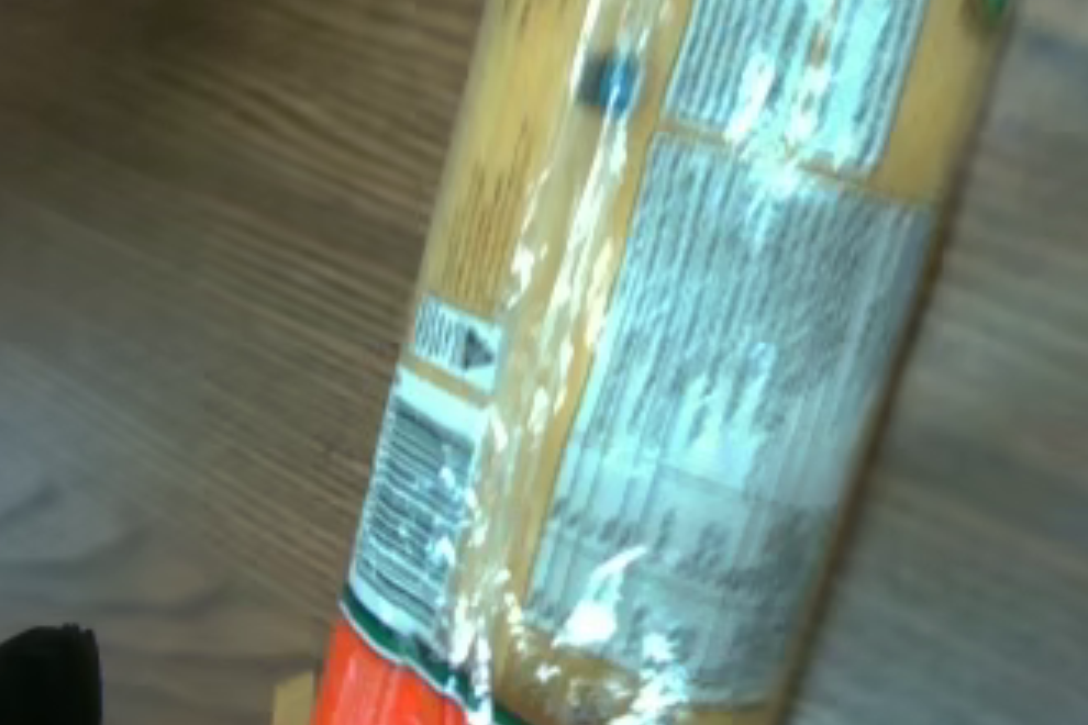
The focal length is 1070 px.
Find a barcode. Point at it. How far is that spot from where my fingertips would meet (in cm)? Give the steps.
Where the fingertips would meet: pixel (614, 692), depth ~ 9.5 cm
Barcode: pixel (423, 449), depth ~ 18.8 cm
Forward = object depth - fingertip depth = 18.8 - 9.5 = 9.3 cm
Right of the fingertips ~ -3.4 cm
Down from the fingertips ~ -0.8 cm
Total distance = sqrt(forward**2 + right**2 + down**2) = sqrt(9.3**2 + (-3.4)**2 + (-0.8)**2) = 9.9 cm
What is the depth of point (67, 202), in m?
0.269
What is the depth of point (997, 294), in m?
0.173
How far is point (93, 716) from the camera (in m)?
0.095
